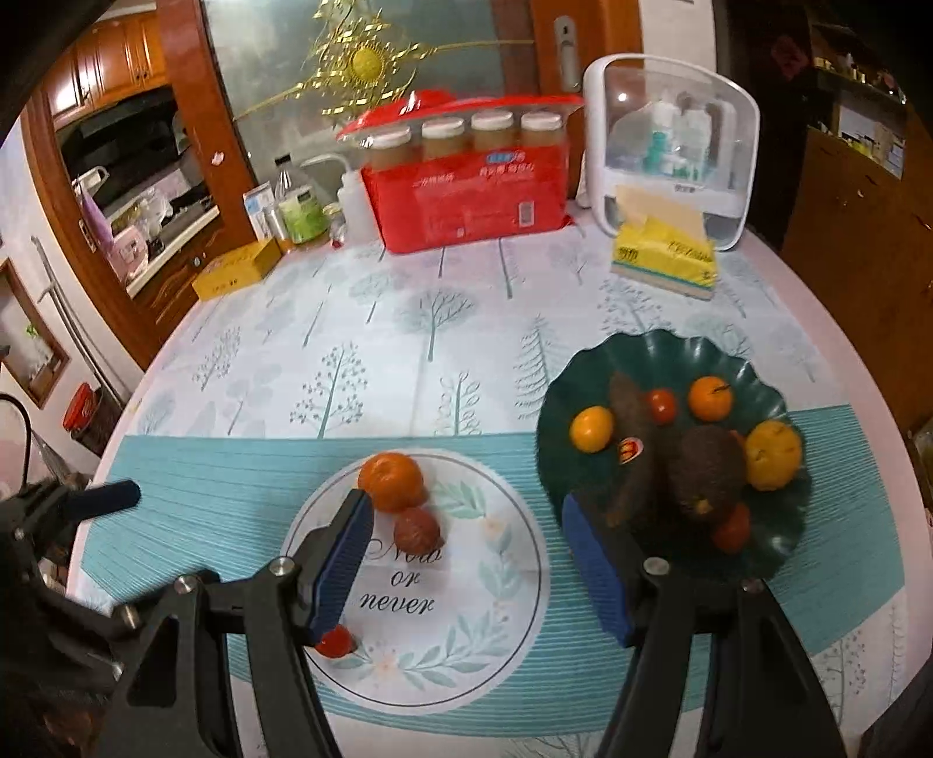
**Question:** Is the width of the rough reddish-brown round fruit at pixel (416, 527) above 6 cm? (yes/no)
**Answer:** No.

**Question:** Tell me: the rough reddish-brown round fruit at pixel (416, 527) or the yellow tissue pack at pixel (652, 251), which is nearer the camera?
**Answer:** The rough reddish-brown round fruit.

